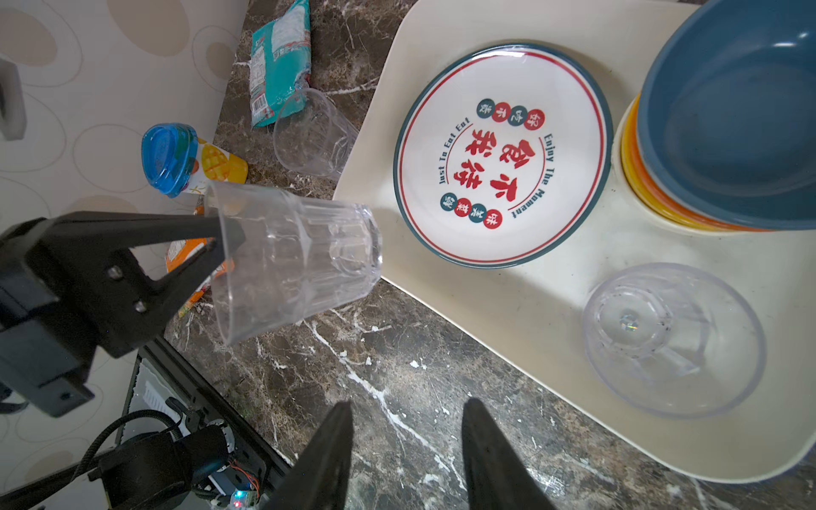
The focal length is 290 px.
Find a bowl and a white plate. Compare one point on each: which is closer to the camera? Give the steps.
Bowl: at (726, 115), depth ≈ 16.4 cm
White plate: at (502, 153), depth ≈ 28.1 cm
Depths: 16.4 < 28.1
Answer: bowl
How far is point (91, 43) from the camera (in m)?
0.416
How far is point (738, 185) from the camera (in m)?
0.161
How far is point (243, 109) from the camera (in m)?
0.493
